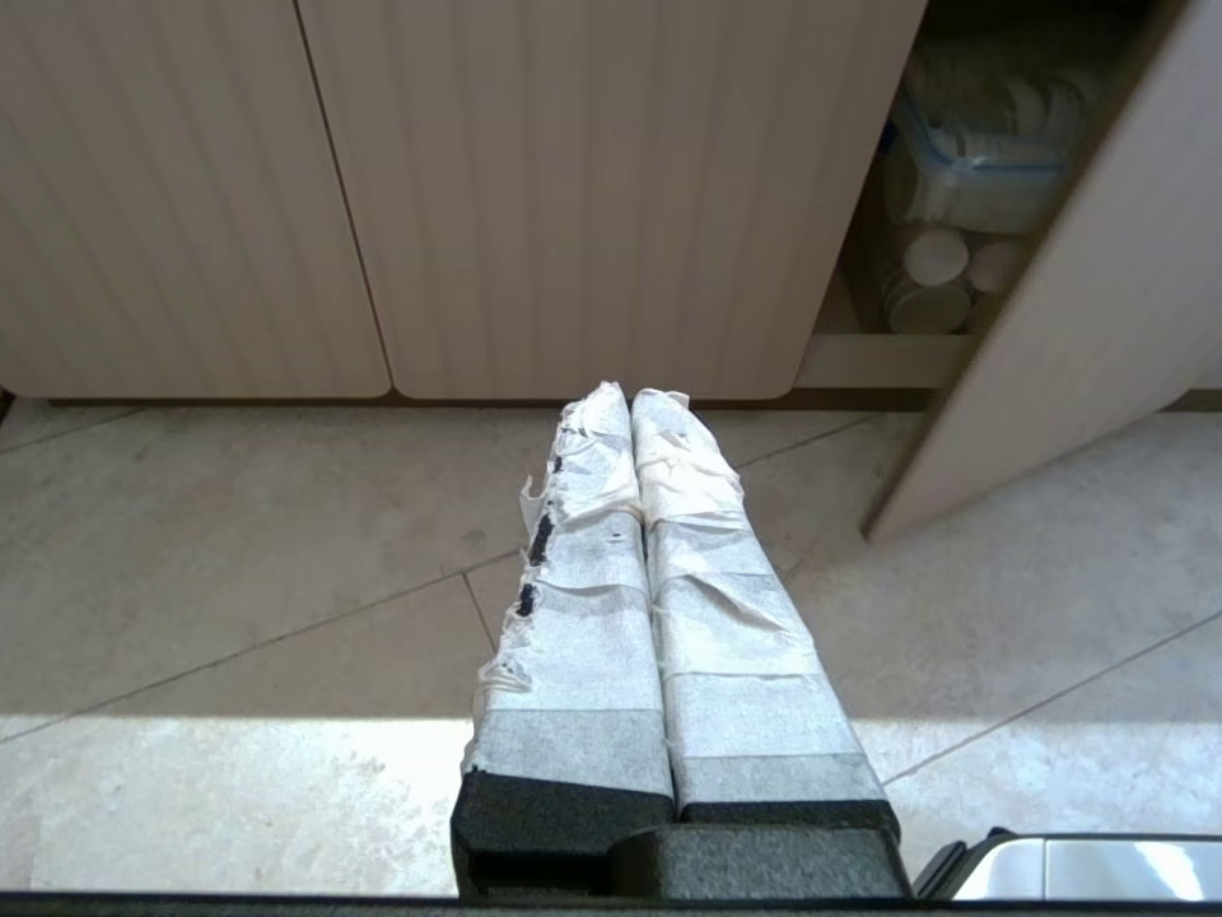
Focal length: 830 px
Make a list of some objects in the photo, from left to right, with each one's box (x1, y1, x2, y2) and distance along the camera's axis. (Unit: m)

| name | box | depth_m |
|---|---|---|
| beige wooden cabinet | [302, 0, 923, 399] | 0.687 |
| white cylindrical container | [883, 270, 973, 335] | 0.871 |
| clear plastic container | [885, 18, 1127, 234] | 0.773 |
| white cylindrical container | [896, 223, 971, 287] | 0.815 |

